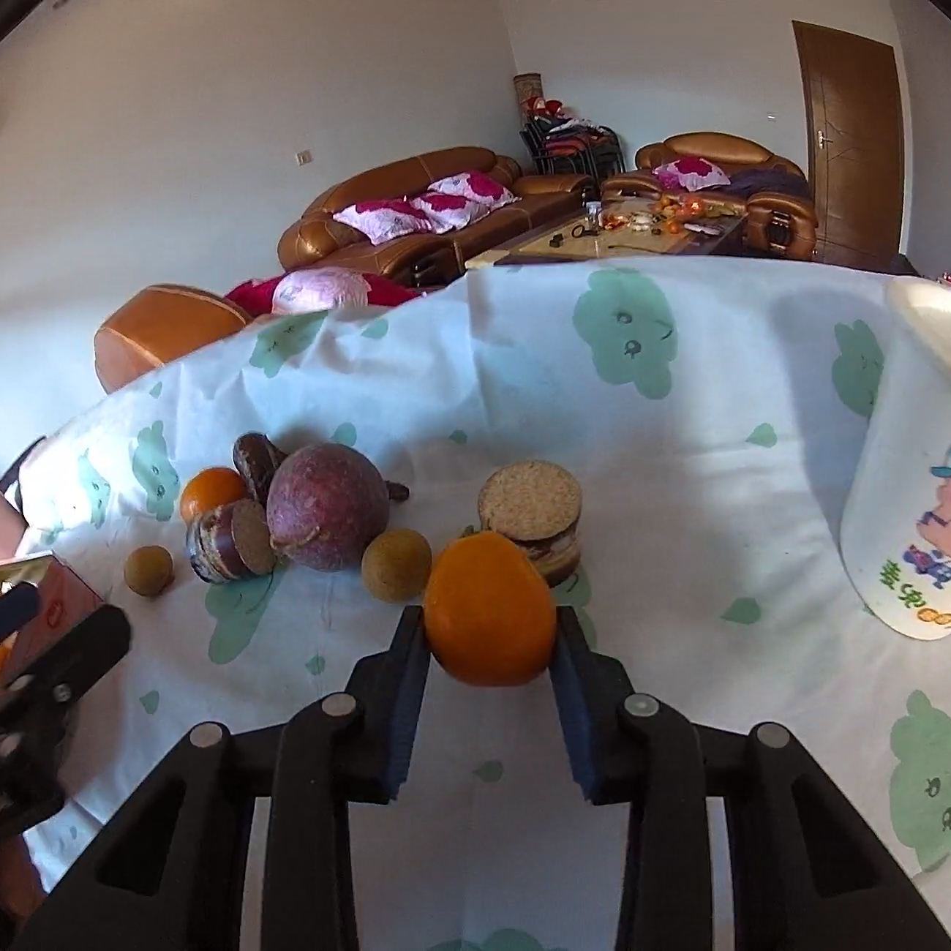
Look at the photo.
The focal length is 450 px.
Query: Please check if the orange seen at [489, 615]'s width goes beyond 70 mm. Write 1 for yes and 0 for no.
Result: 0
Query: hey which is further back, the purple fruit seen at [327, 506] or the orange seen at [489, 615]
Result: purple fruit
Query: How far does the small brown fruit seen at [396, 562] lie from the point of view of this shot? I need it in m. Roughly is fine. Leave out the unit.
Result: 0.15
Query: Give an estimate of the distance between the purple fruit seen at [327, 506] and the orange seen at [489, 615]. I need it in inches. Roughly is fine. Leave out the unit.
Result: 3
